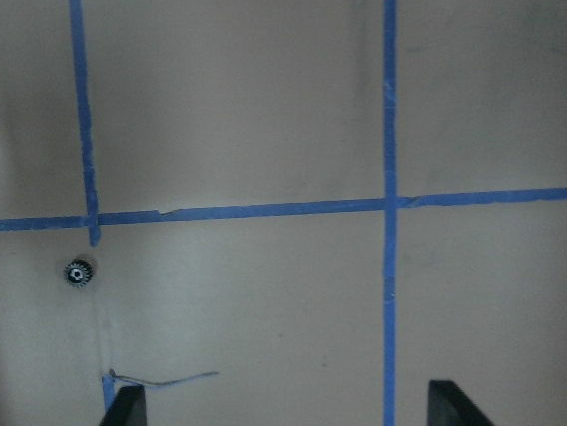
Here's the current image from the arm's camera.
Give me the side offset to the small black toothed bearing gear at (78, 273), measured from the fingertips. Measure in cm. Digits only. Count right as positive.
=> -15.6
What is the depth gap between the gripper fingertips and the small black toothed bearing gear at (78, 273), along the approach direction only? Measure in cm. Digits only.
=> 23.0
